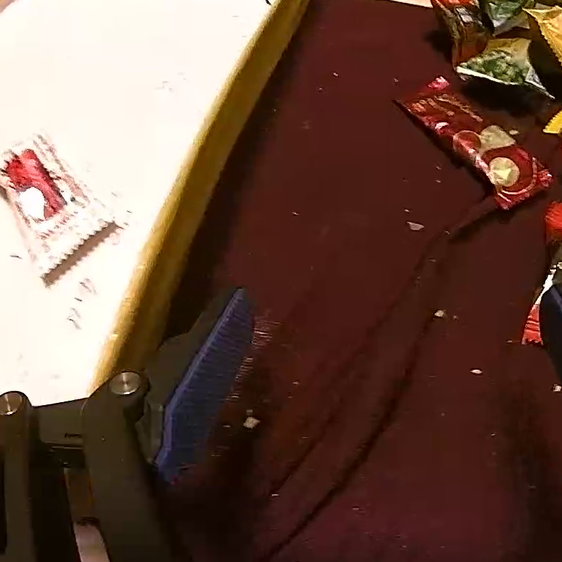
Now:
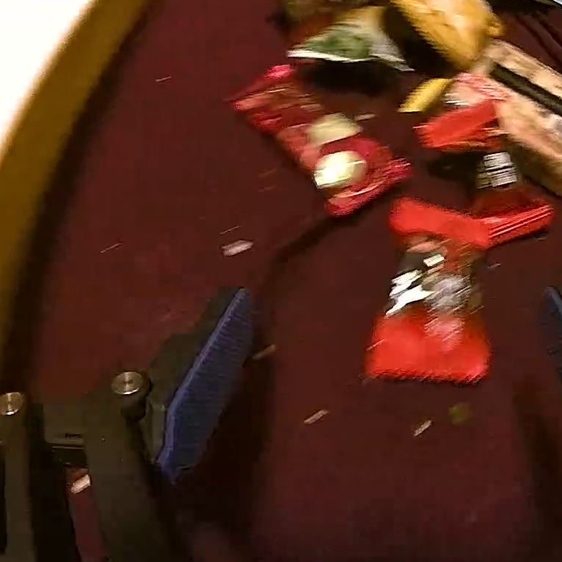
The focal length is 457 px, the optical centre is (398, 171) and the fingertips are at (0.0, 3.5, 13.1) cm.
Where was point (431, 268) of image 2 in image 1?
out of view
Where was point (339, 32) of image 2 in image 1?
[496, 57]
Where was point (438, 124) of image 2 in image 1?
out of view
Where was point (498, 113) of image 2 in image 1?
out of view
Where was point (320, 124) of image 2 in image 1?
[482, 132]
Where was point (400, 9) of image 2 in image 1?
[549, 45]
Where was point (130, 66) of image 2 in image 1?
[301, 59]
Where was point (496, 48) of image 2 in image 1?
out of view
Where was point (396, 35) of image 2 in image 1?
[537, 66]
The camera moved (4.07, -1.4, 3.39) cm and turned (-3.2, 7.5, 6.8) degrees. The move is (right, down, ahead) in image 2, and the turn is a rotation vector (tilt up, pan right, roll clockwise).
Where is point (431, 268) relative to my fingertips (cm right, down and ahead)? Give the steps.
In image 1: out of view, so can't triangulate
Estimated depth ≈ 15.5 cm
Right of the camera = (x - centre x) × depth / focal length = (431 - 398) × 15.5 / 457 = 1.1 cm
Down from the camera = (y - centre y) × depth / focal length = (268 - 171) × 15.5 / 457 = 3.3 cm
From the fingertips = (right, down, depth) - fingertips = (1.1, 3.3, 15.5) - (0.0, 3.5, 13.1) = (1.1, -0.2, 2.4) cm
Between the fingers? no
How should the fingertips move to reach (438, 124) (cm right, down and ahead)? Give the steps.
In image 1: out of view, so can't triangulate
Estimated depth ≈ 18.9 cm
Right of the camera = (x - centre x) × depth / focal length = (438 - 398) × 18.9 / 457 = 1.7 cm
Down from the camera = (y - centre y) × depth / focal length = (124 - 171) × 18.9 / 457 = -1.9 cm
From the fingertips = (right, down, depth) - fingertips = (1.7, -1.9, 18.9) - (0.0, 3.5, 13.1) = (1.7, -5.4, 5.8) cm
Between the fingers? no
